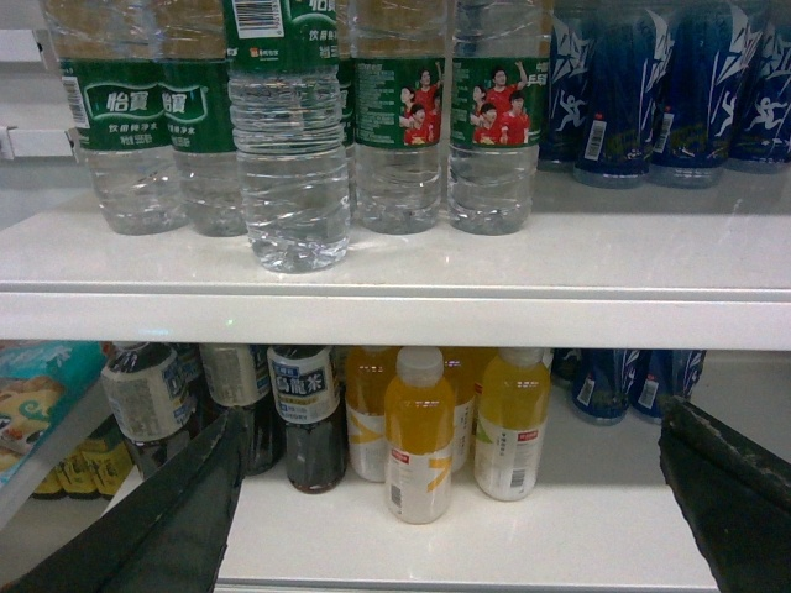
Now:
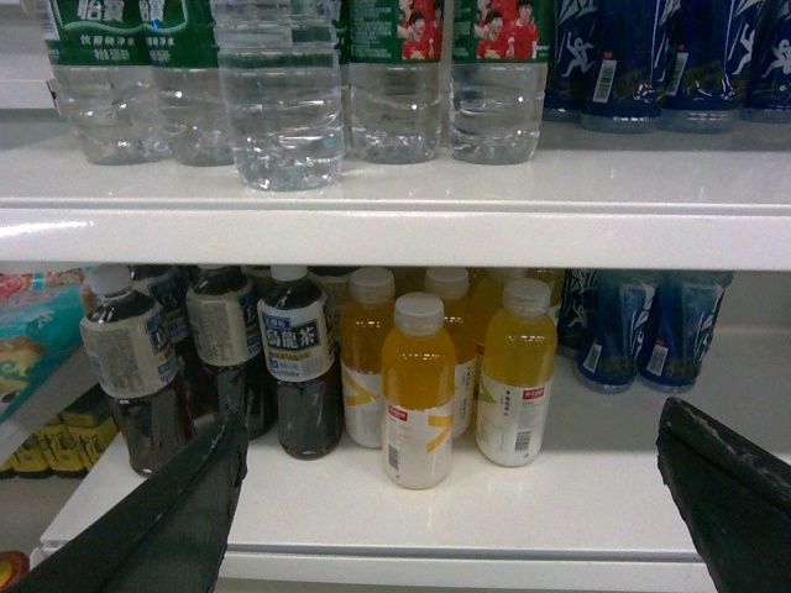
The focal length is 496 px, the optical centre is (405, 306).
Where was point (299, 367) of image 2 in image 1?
[307, 411]
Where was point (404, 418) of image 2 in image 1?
[406, 460]
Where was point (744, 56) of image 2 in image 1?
[726, 119]
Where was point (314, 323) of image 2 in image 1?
[321, 370]
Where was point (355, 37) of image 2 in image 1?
[360, 123]
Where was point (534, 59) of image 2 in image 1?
[526, 144]
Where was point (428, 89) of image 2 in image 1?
[427, 167]
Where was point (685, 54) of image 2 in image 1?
[671, 116]
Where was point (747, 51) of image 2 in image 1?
[728, 115]
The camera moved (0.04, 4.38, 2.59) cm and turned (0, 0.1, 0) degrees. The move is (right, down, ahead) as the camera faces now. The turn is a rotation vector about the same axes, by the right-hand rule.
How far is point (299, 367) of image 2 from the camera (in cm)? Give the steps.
Match in image 1: (307, 411)
Lens distortion: small
Without the rotation = (307, 411) rotated by (0, -0.1, 0) degrees = (306, 411)
Parallax in y = 411 - 367 = 44 px
Pixels from centre = 411 - 306 = 105 px
Depth = (focal length · move down - pixels from centre · move ahead) / parallax = (496 · 4.38 - 105 · 2.59) / 44 = (2172.48 - 271.95) / 44 = 1900.53 / 44 = 43.2 cm
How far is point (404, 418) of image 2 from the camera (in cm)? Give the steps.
Match in image 1: (406, 460)
Lens distortion: small
Without the rotation = (406, 460) rotated by (0, -0.1, 0) degrees = (405, 460)
Parallax in y = 460 - 418 = 42 px
Pixels from centre = 460 - 306 = 154 px
Depth = (focal length · move down - pixels from centre · move ahead) / parallax = (496 · 4.38 - 154 · 2.59) / 42 = (2172.48 - 398.86) / 42 = 1773.62 / 42 = 42.2 cm
